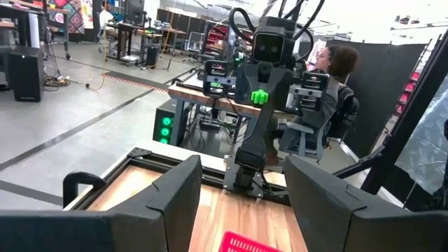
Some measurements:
how far is the red basket at <235, 241> in front of gripper along the direction its pointing
=> 278 millimeters or so.
which way in the cam pic up or down so the jaws face the red basket at <235, 241>
=> Down, in the camera frame.
